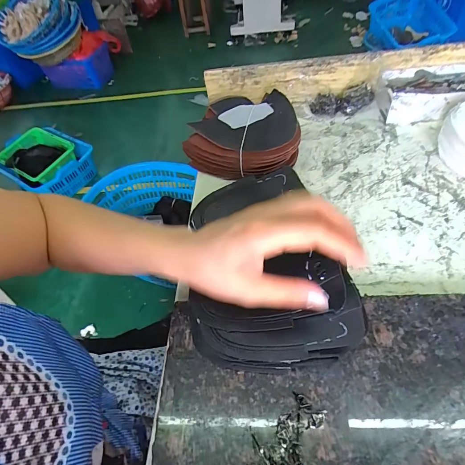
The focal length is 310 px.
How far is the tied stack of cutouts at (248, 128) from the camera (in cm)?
53.8
